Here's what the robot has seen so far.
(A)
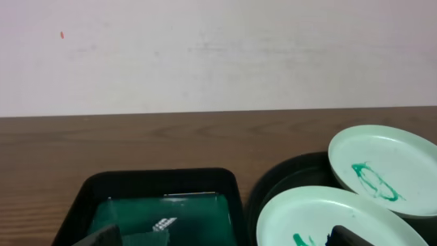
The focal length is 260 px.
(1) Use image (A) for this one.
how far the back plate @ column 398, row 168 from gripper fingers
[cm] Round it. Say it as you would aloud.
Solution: Forty-one centimetres.
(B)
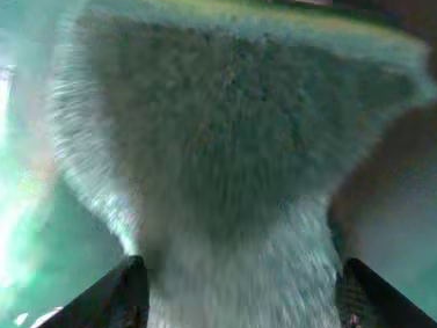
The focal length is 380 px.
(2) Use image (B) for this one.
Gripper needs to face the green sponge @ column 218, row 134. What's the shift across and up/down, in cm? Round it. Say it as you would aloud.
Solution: Left by one centimetre, then up by three centimetres.
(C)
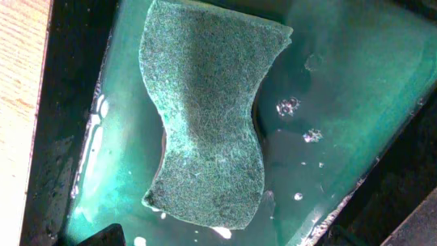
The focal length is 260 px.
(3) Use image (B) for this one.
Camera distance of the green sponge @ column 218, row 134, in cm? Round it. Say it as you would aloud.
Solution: Nine centimetres.
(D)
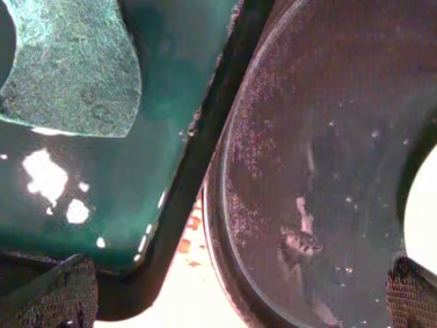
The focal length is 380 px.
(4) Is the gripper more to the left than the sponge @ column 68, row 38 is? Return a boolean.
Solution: False
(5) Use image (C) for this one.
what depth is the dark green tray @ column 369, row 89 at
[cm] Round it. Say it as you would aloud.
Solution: Fifteen centimetres.
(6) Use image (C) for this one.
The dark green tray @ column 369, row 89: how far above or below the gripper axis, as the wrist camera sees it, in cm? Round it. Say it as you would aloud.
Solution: Up by four centimetres.
